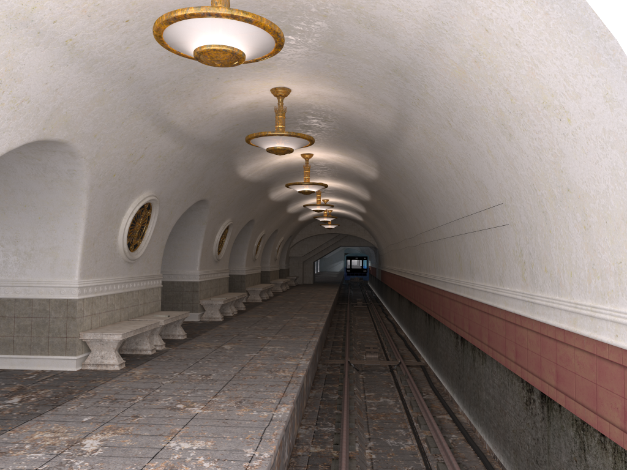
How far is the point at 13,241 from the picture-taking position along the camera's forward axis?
24.7 feet

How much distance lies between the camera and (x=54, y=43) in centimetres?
482

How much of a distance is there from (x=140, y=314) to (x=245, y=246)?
32.0ft

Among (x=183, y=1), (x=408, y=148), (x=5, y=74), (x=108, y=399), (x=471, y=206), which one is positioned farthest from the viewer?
(x=408, y=148)

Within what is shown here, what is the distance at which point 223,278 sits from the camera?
16121mm

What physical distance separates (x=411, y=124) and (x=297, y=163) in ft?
21.9

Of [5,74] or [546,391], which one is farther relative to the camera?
[546,391]

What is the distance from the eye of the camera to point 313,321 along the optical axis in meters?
13.5

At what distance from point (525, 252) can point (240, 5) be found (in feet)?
12.4

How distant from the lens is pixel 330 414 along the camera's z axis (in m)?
9.01

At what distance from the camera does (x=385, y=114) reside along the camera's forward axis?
303 inches

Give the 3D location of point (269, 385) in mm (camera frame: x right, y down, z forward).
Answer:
(-545, 1844, 6662)

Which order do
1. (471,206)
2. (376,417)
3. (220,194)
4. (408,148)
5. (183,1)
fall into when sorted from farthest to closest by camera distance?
1. (220,194)
2. (376,417)
3. (408,148)
4. (471,206)
5. (183,1)

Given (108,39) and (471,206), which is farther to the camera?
(471,206)

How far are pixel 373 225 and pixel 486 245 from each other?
705 inches

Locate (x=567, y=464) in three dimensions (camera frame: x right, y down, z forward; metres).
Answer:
(2.27, 2.06, 4.86)

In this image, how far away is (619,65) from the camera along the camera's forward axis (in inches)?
116

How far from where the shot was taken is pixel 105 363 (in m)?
7.49

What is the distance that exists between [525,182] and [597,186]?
131 cm

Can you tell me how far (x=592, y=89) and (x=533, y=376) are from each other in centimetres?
320

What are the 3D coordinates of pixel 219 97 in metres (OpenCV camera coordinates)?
(-1.35, -1.97, 7.78)

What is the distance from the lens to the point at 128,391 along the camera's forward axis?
6.26m

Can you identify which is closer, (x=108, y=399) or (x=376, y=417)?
(x=108, y=399)
